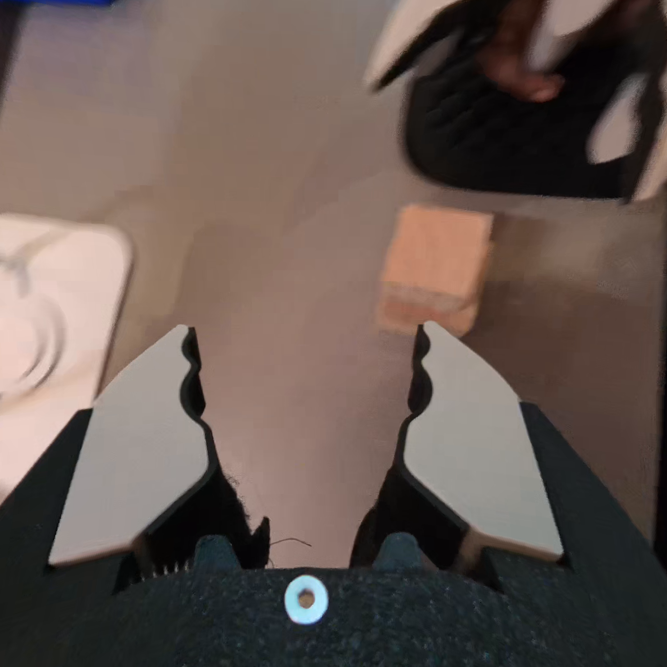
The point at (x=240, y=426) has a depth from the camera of 0.26 m.
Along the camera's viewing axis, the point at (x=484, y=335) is 0.25 m out.
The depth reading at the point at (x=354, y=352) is 0.26 m.
